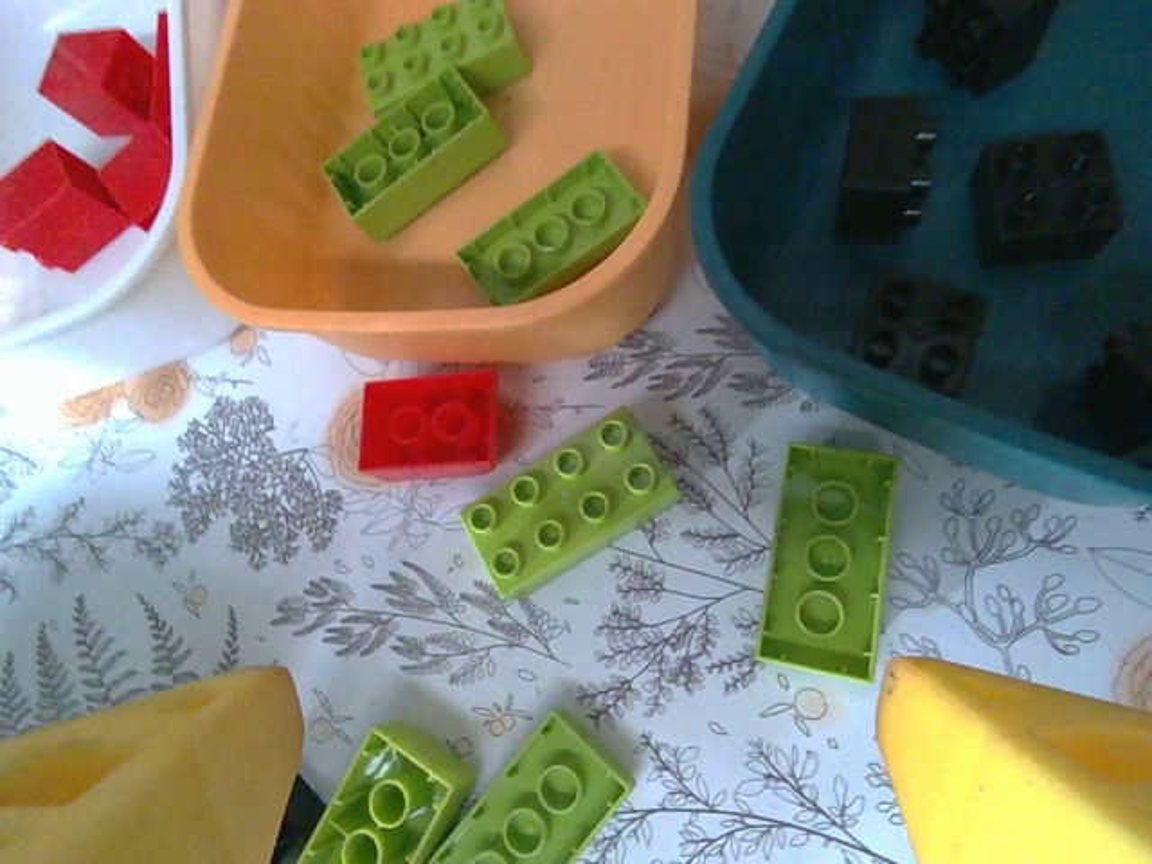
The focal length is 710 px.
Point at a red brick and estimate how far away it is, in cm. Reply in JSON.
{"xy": [431, 422], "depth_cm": 23.3}
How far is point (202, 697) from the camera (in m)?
0.081
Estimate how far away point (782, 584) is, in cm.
20.3
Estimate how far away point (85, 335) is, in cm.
24.2
